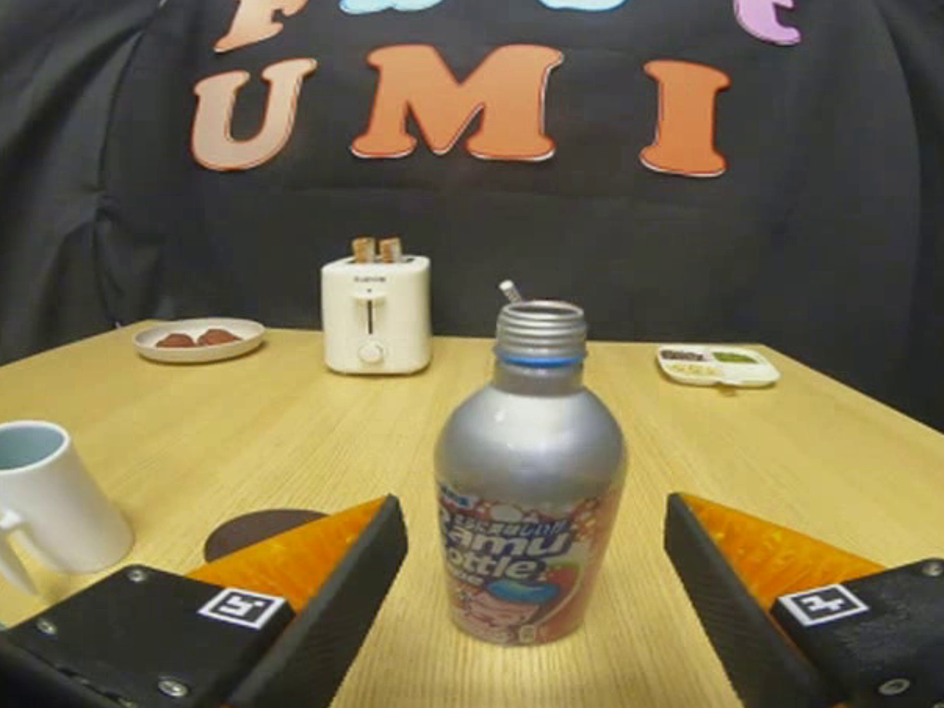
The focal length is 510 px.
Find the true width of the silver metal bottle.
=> Around 7.0 cm
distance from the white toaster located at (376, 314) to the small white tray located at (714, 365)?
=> Around 47.2 cm
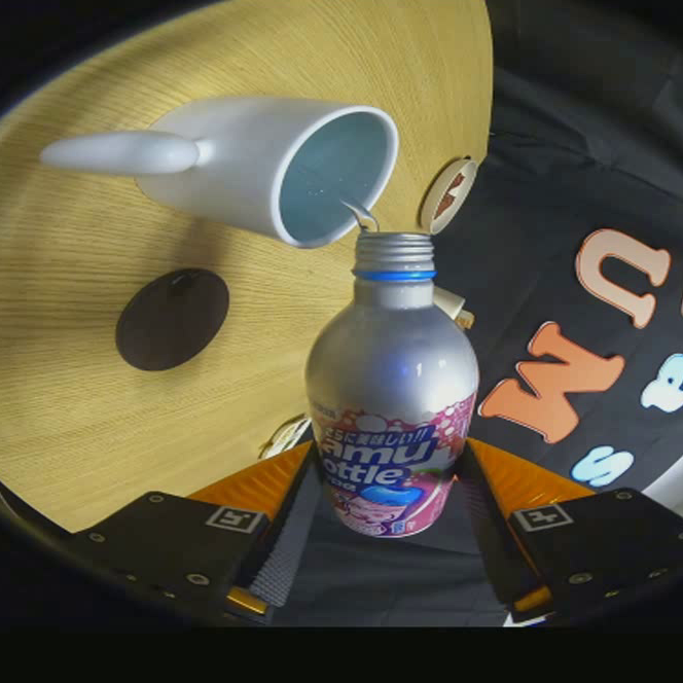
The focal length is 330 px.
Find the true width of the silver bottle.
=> Around 5.9 cm
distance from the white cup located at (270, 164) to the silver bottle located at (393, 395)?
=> Around 8.8 cm
